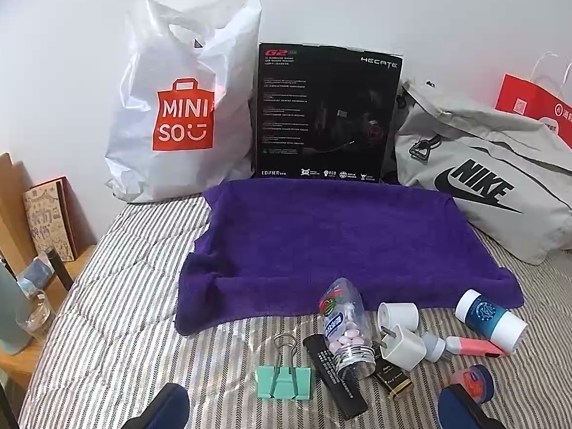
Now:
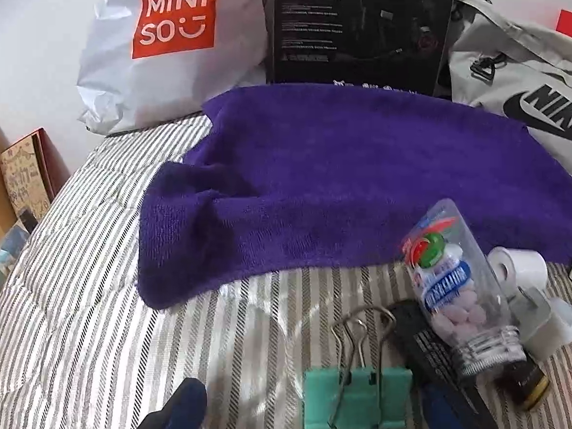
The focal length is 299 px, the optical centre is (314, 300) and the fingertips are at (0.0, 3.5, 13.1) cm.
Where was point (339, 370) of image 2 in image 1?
[274, 366]
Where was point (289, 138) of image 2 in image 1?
[263, 226]
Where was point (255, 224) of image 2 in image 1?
[238, 292]
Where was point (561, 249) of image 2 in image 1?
[448, 298]
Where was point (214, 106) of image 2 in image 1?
[212, 195]
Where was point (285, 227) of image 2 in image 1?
[254, 294]
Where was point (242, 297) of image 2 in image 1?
[229, 331]
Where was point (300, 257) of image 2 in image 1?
[262, 310]
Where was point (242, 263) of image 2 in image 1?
[230, 314]
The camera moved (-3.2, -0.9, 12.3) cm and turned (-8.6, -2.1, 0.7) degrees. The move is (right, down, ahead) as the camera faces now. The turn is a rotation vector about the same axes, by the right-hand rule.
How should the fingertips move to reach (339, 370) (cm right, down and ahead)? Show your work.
Match in image 1: (274, 366)
Lens distortion: small
Without the rotation = (274, 366) rotated by (8.6, 2.1, -0.7) degrees = (286, 320)
Parallax in x = 286 - 339 = -53 px
Pixels from centre = 286 - 314 = -28 px
Depth = (focal length · move right - pixels from centre · move ahead) / parallax = (299 · (-3.2) - (-28) · 12.3) / (-53) = (-956.8 - (-344.4)) / (-53) = -612.4 / (-53) = 11.6 cm
Right of the camera = (x - centre x) · depth / focal length = (339 - 314) · 11.6 / 299 = 1.0 cm
Down from the camera = (y - centre y) · depth / focal length = (370 - 300) · 11.6 / 299 = 2.7 cm
From the fingertips = (right, down, depth) - fingertips = (1.0, 2.7, 11.6) - (0.0, 3.5, 13.1) = (1.0, -0.8, -1.5) cm
Between the fingers? maybe
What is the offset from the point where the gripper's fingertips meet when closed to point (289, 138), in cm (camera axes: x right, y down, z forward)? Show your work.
Match in image 1: (263, 226)
Lens distortion: too large to triangulate
Estimated depth ≈ 22.9 cm
Right of the camera ≈ -2.2 cm
Down from the camera ≈ -14.0 cm
From the fingertips = (right, down, depth) - fingertips = (-2.2, -14.0, 22.9) - (0.0, 3.5, 13.1) = (-2.2, -17.5, 9.8) cm
Between the fingers? no
